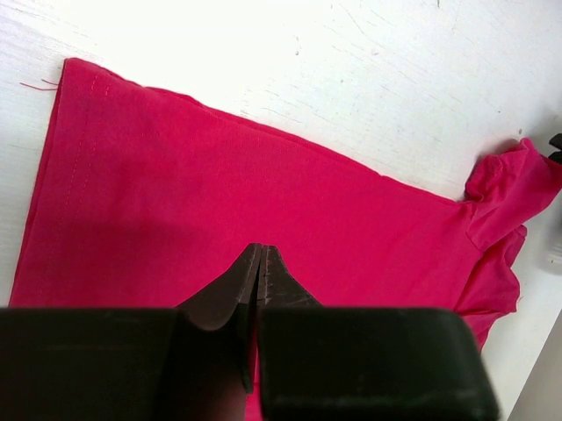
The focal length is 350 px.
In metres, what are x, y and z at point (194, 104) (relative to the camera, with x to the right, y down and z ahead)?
(-0.048, -0.066, 0.207)

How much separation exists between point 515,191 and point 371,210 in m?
0.210

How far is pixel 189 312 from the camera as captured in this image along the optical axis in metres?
0.076

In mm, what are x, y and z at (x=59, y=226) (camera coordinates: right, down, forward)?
(-121, 7, 193)

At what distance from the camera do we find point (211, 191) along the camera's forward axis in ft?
0.760

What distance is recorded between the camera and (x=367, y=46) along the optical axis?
25.5 centimetres

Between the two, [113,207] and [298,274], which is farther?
[298,274]

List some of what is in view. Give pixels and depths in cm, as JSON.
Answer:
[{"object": "magenta t-shirt", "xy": [219, 192], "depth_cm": 23.5}]

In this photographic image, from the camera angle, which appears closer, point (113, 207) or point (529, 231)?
point (113, 207)

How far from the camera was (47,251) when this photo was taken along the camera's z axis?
0.194 m

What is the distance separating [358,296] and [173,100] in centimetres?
24.5

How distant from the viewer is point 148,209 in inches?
8.47

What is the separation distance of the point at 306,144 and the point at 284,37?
74 mm

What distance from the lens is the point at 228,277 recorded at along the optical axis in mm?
103

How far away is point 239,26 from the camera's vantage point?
0.683 feet

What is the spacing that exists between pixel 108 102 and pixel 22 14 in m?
0.050

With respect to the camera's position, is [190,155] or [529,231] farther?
[529,231]

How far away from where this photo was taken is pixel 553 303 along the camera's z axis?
0.607 m
